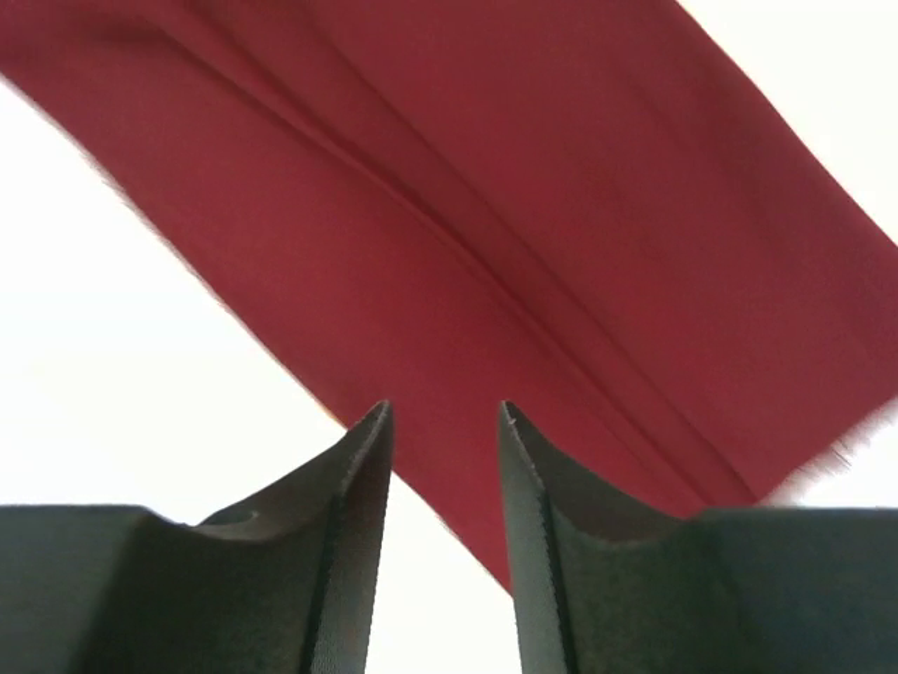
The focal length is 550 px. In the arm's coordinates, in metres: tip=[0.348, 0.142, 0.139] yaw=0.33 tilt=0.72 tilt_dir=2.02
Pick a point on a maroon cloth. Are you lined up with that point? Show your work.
Maroon cloth: pixel (459, 204)
Going straight down, the gripper lands at: (476, 342)
Gap right in the image ≈ -0.008 m
Gap up in the image ≈ 0.066 m
Image right, in the arm's axes = (cos(yaw), sin(yaw)) = (cos(0.33), sin(0.33)) = (0.946, 0.324)
Image up, in the arm's axes = (-sin(yaw), cos(yaw)) = (-0.324, 0.946)
Move = gap right × image right + gap up × image up = -0.008 × (0.946, 0.324) + 0.066 × (-0.324, 0.946) = (-0.029, 0.060) m
Target = tip + move = (0.348, 0.142) + (-0.029, 0.060) = (0.319, 0.202) m
Distance to move = √((-0.029)² + 0.060²) = 0.067 m
Lined up (within 0.02 m)? 0.067 ≥ 0.02, so no
